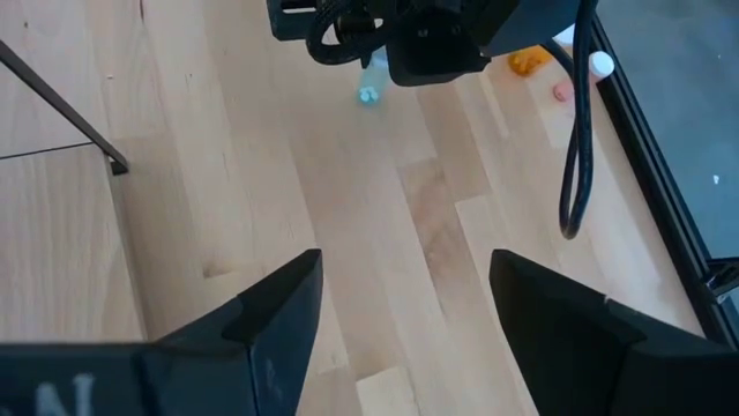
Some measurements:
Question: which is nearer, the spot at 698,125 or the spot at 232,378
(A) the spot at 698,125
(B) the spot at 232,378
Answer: B

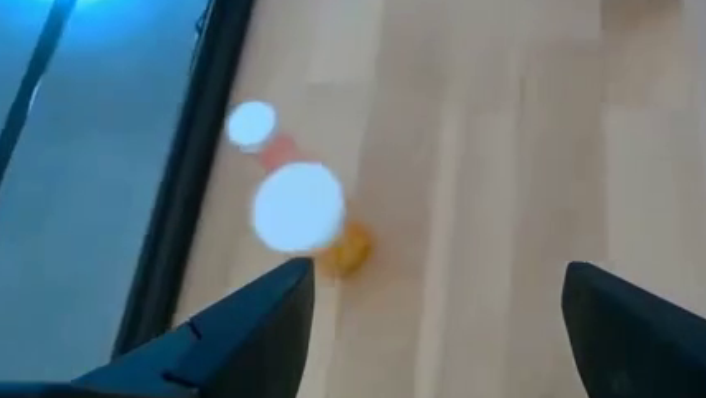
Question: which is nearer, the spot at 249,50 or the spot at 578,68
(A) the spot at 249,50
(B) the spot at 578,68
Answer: B

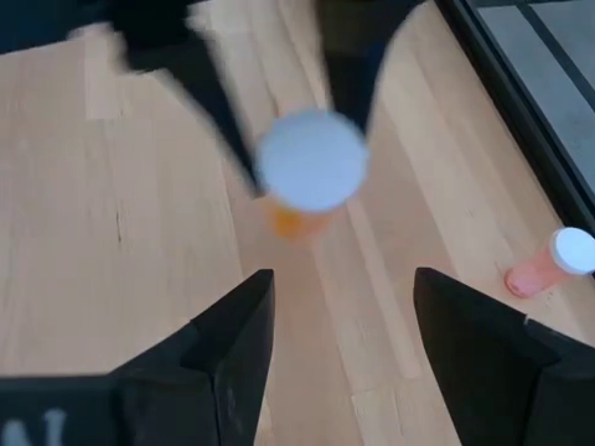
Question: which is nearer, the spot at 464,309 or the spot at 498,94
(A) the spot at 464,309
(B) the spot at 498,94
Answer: A

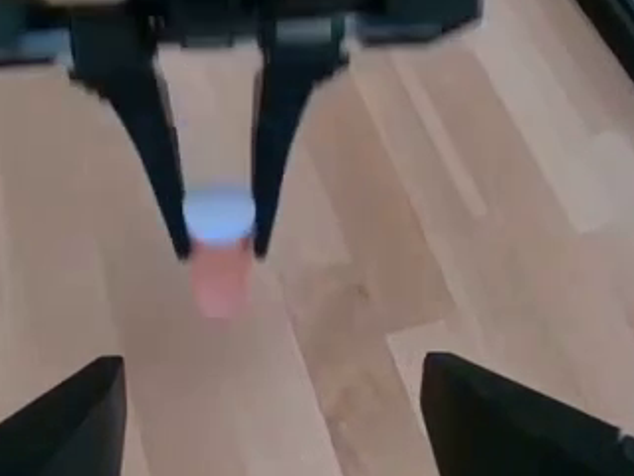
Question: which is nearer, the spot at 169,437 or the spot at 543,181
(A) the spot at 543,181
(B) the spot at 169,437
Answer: B

